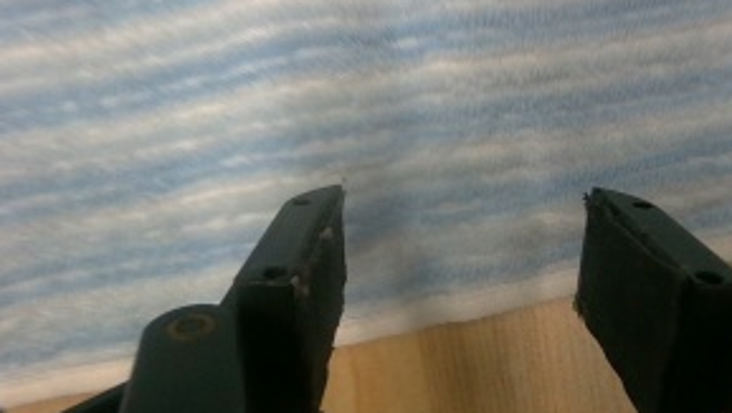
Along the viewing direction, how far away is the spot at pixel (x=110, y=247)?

Around 13.4 cm.

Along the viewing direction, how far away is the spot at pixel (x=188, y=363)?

Around 6.3 cm.

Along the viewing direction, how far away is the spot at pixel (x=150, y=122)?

Around 12.9 cm.

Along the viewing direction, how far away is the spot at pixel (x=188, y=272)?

Around 13.5 cm.

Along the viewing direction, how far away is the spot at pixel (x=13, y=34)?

Around 12.7 cm.

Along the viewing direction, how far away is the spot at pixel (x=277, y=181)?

Around 13.1 cm.

